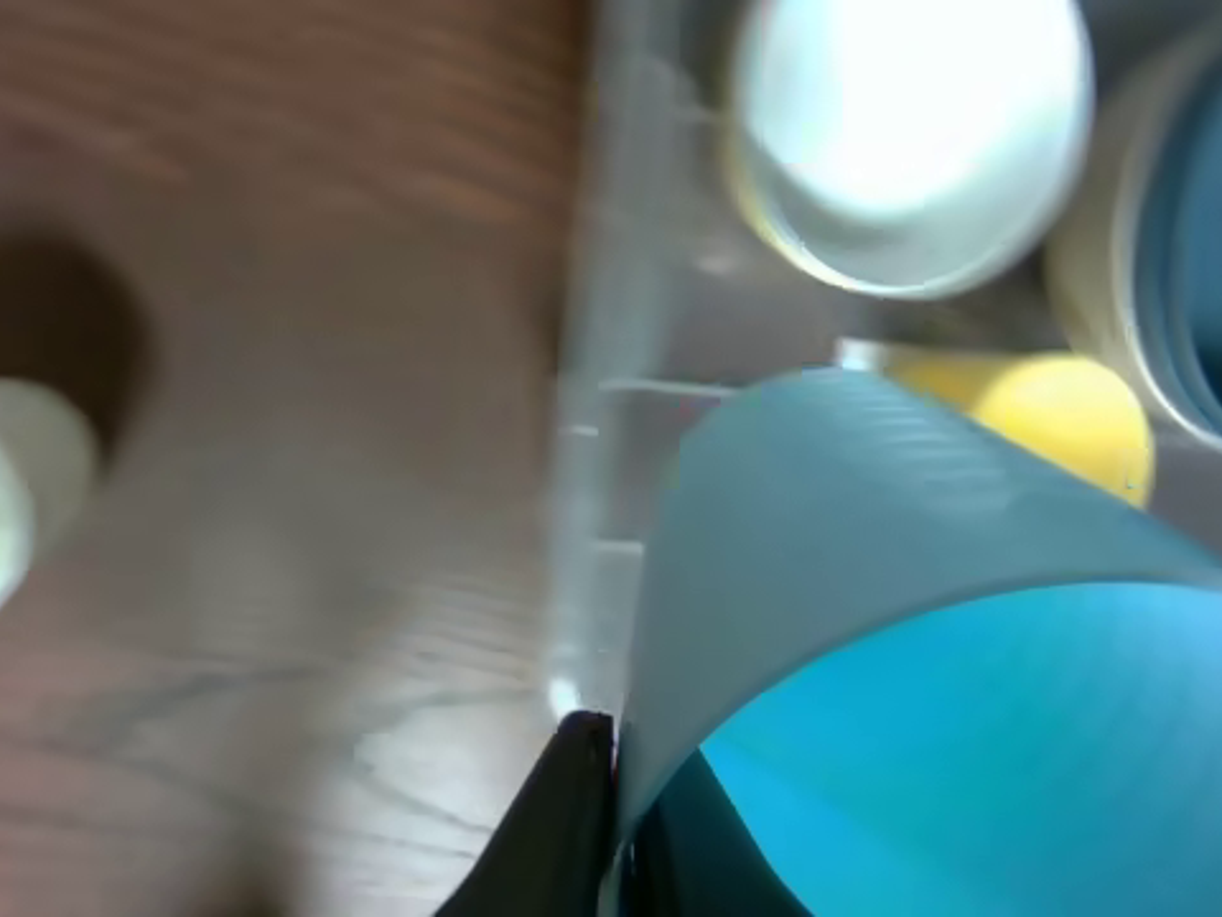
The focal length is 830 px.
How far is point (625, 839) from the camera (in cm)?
6.7
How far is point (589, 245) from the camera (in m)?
0.320
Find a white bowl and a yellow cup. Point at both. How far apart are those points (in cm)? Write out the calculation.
White bowl: at (912, 105), depth ≈ 29.9 cm
Yellow cup: at (1047, 398), depth ≈ 27.2 cm
Offset in the image plane ≈ 11.4 cm
Depth offset = 29.9 − 27.2 = 2.7 cm
Distance = √(offset in the image plane² + depth offset²) = √(11.4² + 2.7²) = 11.7 cm
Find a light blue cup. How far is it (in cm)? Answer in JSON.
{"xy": [1024, 722], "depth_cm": 13.0}
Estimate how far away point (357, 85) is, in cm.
29.3
